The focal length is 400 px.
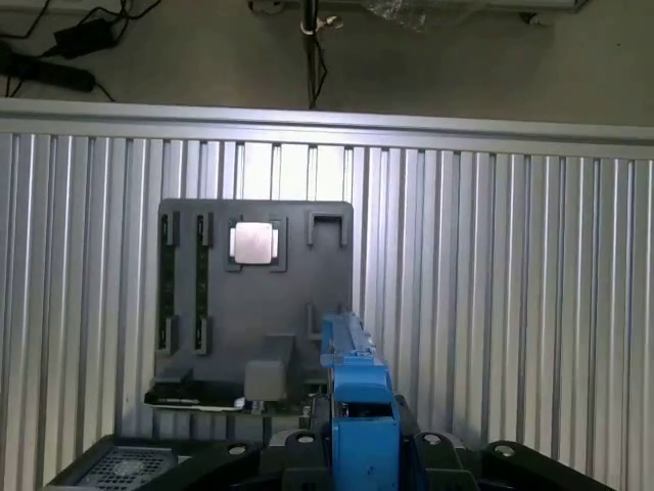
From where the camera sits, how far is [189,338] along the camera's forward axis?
0.418m

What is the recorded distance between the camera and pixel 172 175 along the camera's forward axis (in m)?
0.430

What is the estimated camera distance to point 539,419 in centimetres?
43.9

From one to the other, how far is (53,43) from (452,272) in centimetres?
144.5

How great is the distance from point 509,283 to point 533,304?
35 mm

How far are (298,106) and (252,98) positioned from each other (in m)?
0.149

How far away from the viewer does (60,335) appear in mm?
424

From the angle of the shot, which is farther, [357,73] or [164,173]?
[357,73]

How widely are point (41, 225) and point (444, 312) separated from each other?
442 millimetres

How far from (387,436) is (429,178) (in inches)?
14.55

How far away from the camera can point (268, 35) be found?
1295 millimetres

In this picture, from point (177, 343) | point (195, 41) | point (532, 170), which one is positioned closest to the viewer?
point (177, 343)

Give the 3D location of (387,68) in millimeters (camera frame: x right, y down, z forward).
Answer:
(200, -593, 1304)

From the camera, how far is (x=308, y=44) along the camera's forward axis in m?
0.537

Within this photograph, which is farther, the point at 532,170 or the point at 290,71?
the point at 290,71

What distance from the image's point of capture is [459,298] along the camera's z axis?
43.7 cm

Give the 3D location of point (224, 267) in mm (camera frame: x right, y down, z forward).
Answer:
(-108, 18, 425)

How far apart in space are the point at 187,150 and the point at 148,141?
4.4 cm

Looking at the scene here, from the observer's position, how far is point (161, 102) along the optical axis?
1.268 meters

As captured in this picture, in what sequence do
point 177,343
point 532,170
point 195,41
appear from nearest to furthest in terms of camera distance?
point 177,343
point 532,170
point 195,41

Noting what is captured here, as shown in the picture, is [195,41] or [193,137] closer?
[193,137]

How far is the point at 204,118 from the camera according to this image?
43.2 centimetres

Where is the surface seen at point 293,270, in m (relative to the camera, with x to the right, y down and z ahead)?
(-0.034, 0.021, 0.427)
